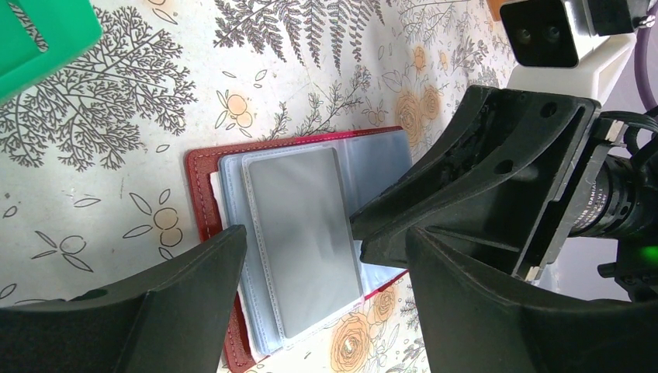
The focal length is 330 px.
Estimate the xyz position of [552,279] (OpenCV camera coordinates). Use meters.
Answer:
(0.413, 0.167, 0.617)

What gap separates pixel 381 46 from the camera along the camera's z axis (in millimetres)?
240

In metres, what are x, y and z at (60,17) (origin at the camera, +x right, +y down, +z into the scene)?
(-0.066, -0.042, 0.081)

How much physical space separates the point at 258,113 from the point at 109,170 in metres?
0.071

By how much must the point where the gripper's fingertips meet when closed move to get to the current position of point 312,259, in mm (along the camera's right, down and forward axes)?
(-7, 17, 25)

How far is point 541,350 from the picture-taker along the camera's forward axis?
55 millimetres

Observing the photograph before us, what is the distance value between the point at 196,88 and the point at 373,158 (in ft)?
0.373

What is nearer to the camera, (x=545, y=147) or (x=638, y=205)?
(x=545, y=147)

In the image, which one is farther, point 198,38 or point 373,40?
point 373,40

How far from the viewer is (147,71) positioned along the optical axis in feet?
0.426

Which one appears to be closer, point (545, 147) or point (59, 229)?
point (59, 229)

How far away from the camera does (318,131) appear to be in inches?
7.71

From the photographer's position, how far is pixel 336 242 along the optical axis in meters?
0.185

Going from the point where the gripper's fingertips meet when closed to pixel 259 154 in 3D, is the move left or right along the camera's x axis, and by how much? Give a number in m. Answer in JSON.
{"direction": "left", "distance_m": 0.032}

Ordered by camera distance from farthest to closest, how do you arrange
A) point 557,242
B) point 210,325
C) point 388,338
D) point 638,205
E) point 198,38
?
point 388,338
point 638,205
point 557,242
point 198,38
point 210,325

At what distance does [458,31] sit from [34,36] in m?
0.344

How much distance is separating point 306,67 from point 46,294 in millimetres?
154

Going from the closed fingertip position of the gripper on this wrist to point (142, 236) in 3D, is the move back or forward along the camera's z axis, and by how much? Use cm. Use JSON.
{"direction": "back", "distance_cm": 2.0}

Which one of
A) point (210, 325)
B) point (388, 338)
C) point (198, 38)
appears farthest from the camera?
point (388, 338)

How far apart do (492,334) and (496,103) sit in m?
0.160

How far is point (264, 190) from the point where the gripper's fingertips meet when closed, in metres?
0.036

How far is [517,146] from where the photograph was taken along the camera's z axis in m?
0.159

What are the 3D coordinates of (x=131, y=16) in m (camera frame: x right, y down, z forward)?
(-0.076, -0.066, 0.126)

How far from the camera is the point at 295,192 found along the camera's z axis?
169mm

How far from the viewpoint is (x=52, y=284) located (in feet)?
0.359

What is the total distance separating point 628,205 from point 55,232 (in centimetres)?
28.0

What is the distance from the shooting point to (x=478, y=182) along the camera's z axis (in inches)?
6.30
